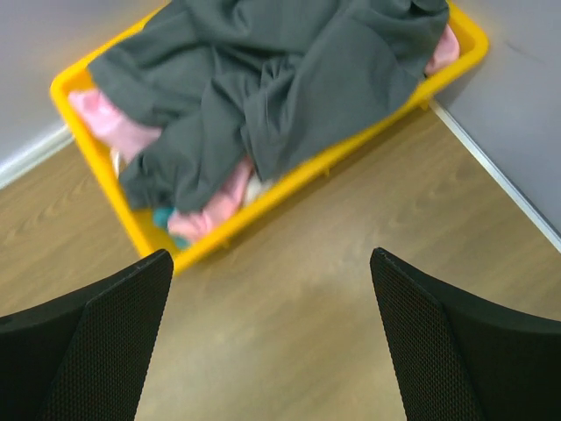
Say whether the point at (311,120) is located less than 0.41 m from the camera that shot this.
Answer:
yes
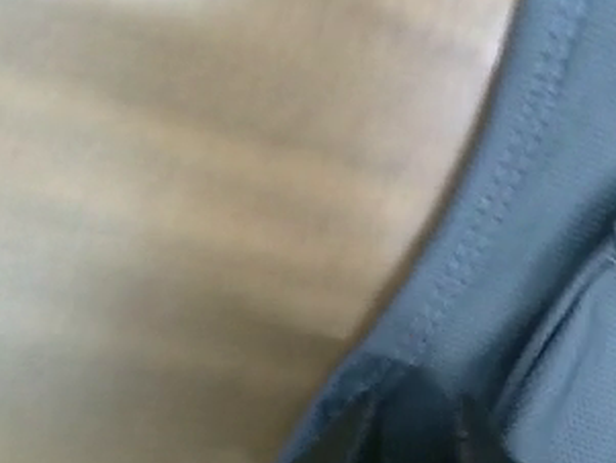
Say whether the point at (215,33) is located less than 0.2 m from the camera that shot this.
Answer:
yes
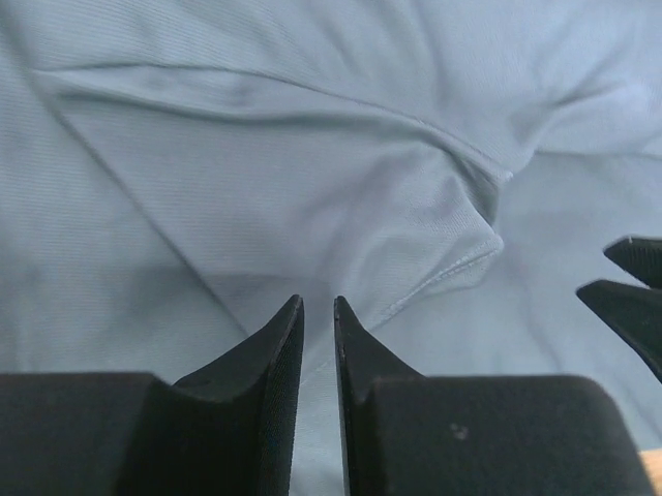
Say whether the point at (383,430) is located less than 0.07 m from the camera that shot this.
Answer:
yes
